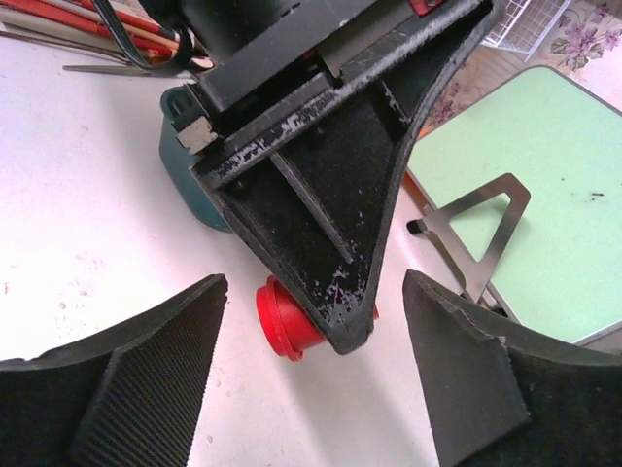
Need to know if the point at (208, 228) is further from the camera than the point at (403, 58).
Yes.
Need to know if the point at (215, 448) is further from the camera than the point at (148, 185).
No.
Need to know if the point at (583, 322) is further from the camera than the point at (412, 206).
No.
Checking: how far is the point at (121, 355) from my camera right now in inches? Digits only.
2.9
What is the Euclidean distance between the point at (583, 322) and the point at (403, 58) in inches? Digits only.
15.1
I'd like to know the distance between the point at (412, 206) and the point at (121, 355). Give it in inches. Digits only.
21.9
